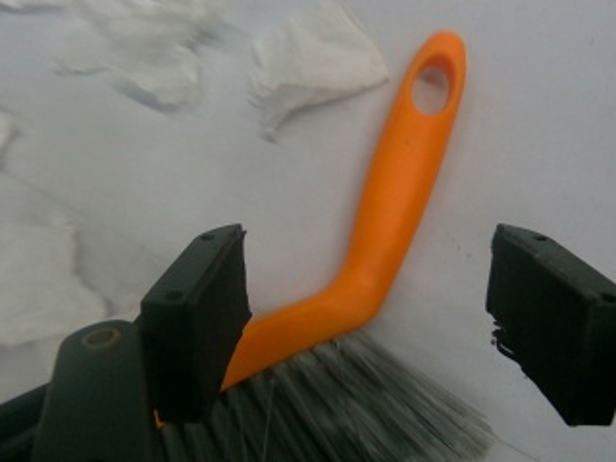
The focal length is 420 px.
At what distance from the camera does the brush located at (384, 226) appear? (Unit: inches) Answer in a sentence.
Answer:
Along the camera's viewing axis, the brush located at (384, 226) is 5.8 in out.
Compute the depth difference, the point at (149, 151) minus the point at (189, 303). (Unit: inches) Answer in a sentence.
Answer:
From the camera, the point at (149, 151) is more distant than the point at (189, 303) by 4.0 in.
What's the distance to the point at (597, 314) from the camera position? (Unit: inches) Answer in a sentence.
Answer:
The distance between the lens and the point at (597, 314) is 2.5 in.
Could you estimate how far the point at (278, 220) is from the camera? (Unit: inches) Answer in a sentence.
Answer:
From the viewpoint of this photo, the point at (278, 220) is 6.4 in away.
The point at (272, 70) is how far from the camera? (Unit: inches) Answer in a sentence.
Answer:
The point at (272, 70) is at a depth of 6.6 in.
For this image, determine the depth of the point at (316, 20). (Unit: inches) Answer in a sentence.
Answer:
The depth of the point at (316, 20) is 6.7 in.
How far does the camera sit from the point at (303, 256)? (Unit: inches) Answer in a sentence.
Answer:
From the lens, the point at (303, 256) is about 6.4 in away.
